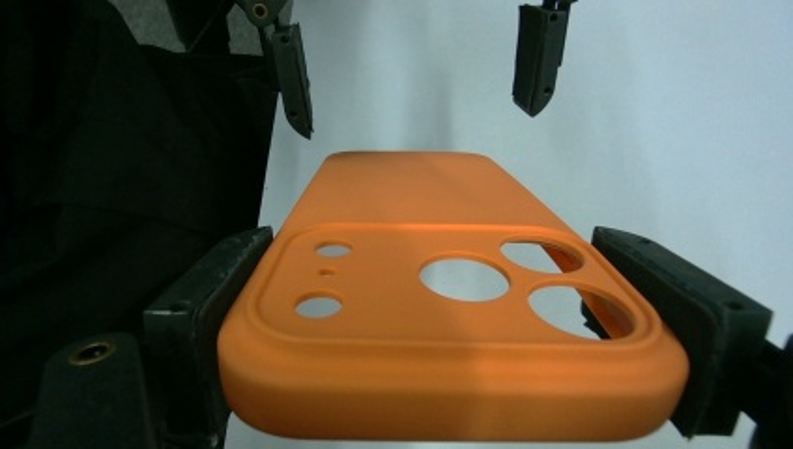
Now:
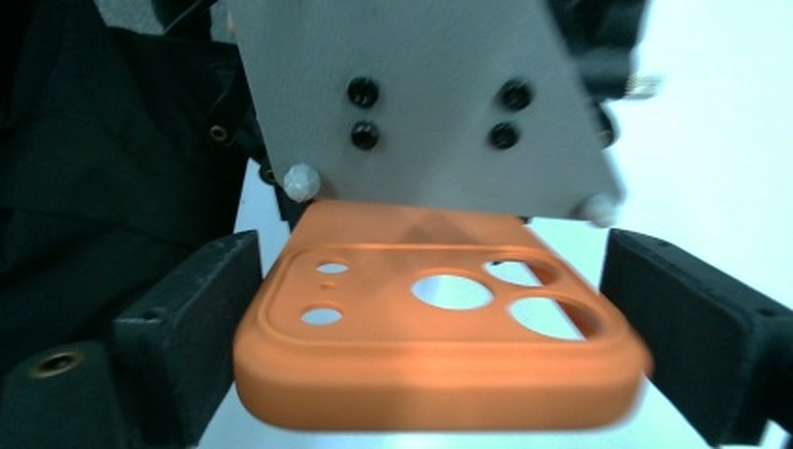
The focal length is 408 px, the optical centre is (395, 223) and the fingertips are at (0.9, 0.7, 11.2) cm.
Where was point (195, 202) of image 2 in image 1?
[222, 195]
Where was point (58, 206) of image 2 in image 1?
[101, 202]
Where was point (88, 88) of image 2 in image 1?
[123, 96]
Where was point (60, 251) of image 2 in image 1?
[103, 243]
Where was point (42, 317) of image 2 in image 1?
[88, 305]
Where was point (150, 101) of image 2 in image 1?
[178, 106]
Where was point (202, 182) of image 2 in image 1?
[228, 176]
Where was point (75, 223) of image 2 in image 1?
[116, 217]
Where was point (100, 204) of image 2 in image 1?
[136, 199]
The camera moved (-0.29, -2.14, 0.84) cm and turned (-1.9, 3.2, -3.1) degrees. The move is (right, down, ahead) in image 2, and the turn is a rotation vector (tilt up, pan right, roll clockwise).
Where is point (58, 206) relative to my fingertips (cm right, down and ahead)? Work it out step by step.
Same point in image 1: (101, 202)
Lens distortion: small
With the camera's turn undone = (101, 202) rotated by (1.9, -3.2, 3.1) degrees = (66, 170)
Shift in y = 170 - 206 = -36 px
Pixels from centre = 170 - 223 = -53 px
Depth = (focal length · move down - pixels from centre · move ahead) / shift = (408 · (-2.14) - (-53) · 0.84) / (-36) = (-873.12 - (-44.52)) / (-36) = -828.6 / (-36) = 23.0 cm
Right of the camera ≈ -19.2 cm
Down from the camera ≈ -1.0 cm
Offset = (right, down, depth) - fingertips = (-19.2, -1.0, 23.0) - (0.9, 0.7, 11.2) = (-20.1, -1.7, 11.8) cm
Would the fingertips close on that exact spot? no
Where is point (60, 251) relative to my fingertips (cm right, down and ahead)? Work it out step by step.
Same point in image 1: (103, 243)
Lens distortion: small
With the camera's turn undone = (103, 243) rotated by (1.9, -3.2, 3.1) degrees = (67, 213)
Shift in y = 213 - 251 = -38 px
Pixels from centre = 213 - 223 = -10 px
Depth = (focal length · move down - pixels from centre · move ahead) / shift = (408 · (-2.14) - (-10) · 0.84) / (-38) = (-873.12 - (-8.4)) / (-38) = -864.72 / (-38) = 22.8 cm
Right of the camera ≈ -18.9 cm
Down from the camera ≈ 1.6 cm
Offset = (right, down, depth) - fingertips = (-18.9, 1.6, 22.8) - (0.9, 0.7, 11.2) = (-19.8, 0.9, 11.6) cm
Would the fingertips close on that exact spot? no
